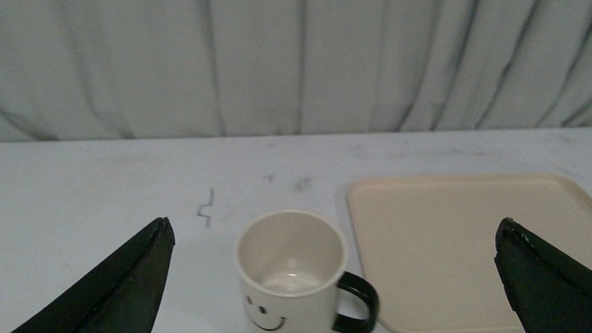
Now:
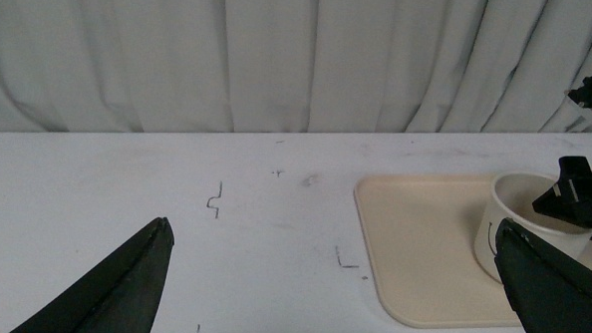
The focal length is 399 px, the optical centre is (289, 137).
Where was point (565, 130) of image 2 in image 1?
[561, 124]
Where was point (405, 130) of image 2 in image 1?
[398, 129]
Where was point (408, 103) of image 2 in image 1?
[400, 102]
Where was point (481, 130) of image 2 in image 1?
[476, 127]
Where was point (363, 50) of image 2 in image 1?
[353, 51]
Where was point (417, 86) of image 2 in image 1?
[409, 85]
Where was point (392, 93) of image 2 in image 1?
[384, 93]
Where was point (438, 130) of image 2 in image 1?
[432, 128]
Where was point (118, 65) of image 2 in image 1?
[105, 72]
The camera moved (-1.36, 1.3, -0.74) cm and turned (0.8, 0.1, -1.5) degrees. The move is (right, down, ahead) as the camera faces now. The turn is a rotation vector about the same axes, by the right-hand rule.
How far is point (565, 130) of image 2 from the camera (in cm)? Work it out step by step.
Match in image 1: (561, 124)
Lens distortion: small
With the camera's turn undone = (561, 124) rotated by (-0.8, -0.1, 1.5) degrees = (560, 137)
Parallax in y = 137 − 130 = 7 px, too small to triangulate
Depth by eye ≈ 64.9 cm
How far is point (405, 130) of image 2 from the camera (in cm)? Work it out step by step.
Match in image 1: (398, 129)
Lens distortion: small
With the camera's turn undone = (398, 129) rotated by (-0.8, -0.1, 1.5) degrees = (397, 137)
Parallax in x = 397 − 405 = -8 px, too small to triangulate
Depth by eye ≈ 64.3 cm
